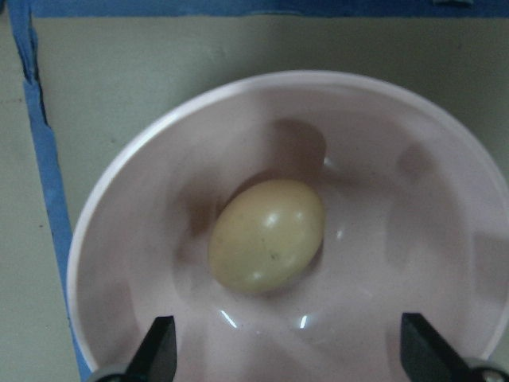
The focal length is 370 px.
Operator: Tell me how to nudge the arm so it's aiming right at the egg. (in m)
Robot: Move 0.008 m to the left and 0.042 m up.
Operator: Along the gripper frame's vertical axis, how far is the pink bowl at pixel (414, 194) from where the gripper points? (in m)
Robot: I'd say 0.057 m up.
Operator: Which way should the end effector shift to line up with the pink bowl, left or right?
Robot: Looks like right.
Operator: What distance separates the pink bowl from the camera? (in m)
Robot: About 0.150 m.
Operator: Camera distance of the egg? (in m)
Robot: About 0.152 m.
